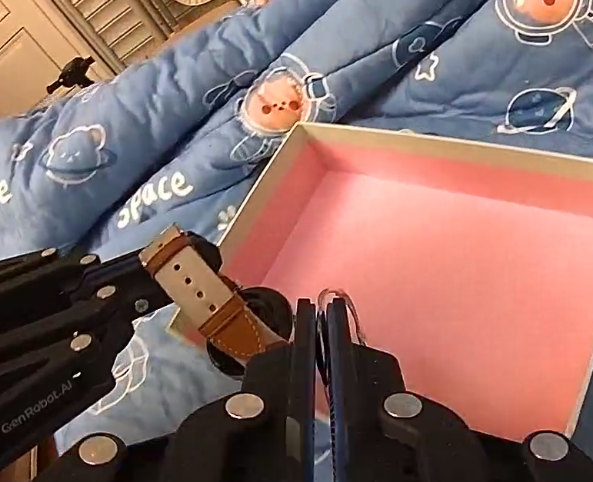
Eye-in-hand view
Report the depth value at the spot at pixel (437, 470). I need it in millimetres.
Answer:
65
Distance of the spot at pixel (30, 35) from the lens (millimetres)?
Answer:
1702
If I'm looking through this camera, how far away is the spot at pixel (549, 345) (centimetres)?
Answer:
19.8
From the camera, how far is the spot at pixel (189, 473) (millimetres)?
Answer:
66
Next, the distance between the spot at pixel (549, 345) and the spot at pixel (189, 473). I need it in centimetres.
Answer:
19.0
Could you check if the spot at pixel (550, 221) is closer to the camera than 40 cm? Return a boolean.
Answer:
True
